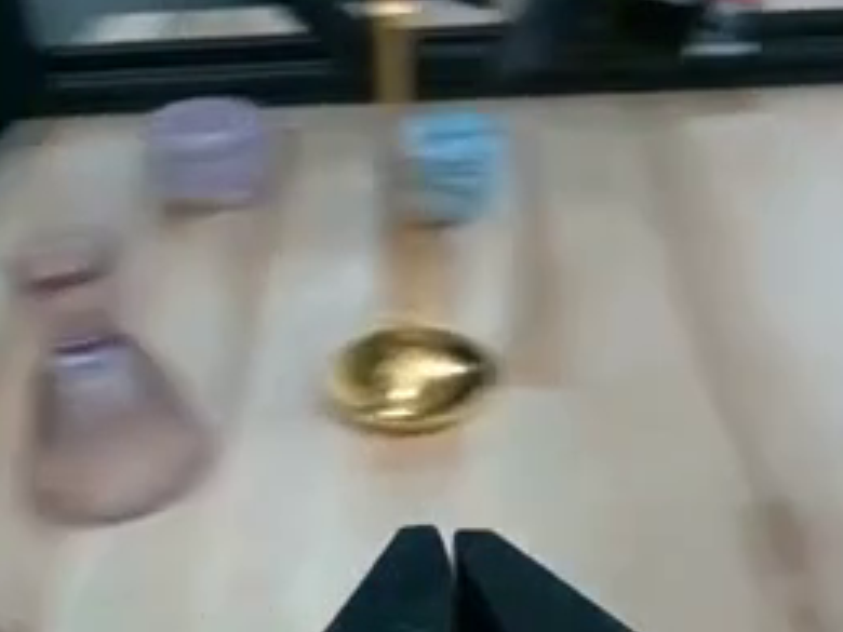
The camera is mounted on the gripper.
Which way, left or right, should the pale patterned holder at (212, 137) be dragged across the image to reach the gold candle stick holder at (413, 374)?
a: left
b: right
b
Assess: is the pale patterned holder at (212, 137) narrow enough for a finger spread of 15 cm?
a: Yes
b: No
a
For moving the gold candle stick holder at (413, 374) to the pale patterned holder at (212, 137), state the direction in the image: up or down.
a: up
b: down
a
